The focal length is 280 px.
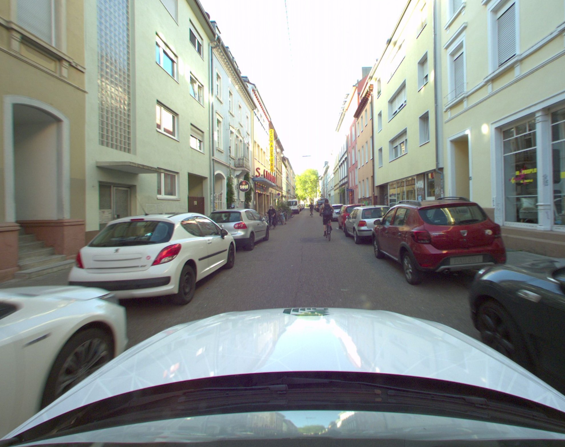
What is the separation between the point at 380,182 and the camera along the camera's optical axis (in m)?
20.6

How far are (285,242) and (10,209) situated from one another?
802 cm

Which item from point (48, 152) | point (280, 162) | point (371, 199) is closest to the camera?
point (48, 152)

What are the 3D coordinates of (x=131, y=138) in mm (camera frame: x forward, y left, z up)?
(10117, 5337, 3011)

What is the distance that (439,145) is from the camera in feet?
36.5

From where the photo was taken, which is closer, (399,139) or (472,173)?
(472,173)

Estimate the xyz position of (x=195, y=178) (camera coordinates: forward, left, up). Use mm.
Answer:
(17560, 5353, 2769)

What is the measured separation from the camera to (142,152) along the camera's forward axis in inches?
414

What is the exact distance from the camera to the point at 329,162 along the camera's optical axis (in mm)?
76440

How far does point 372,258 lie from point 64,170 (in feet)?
27.3

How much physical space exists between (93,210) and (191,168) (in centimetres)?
704

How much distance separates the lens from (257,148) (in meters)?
34.3

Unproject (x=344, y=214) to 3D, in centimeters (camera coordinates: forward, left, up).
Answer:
(1505, -346, 50)

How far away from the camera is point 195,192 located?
1763 cm

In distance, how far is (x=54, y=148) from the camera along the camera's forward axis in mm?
7265

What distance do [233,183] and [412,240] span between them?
19.4m

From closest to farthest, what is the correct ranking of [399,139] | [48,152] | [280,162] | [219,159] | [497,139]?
[48,152] → [497,139] → [399,139] → [219,159] → [280,162]

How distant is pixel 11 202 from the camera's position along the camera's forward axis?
612 centimetres

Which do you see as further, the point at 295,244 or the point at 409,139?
the point at 409,139

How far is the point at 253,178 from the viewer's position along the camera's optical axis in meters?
30.4

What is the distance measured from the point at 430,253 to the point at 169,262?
170 inches

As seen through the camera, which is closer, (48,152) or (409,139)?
(48,152)

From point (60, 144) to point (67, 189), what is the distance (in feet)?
3.66
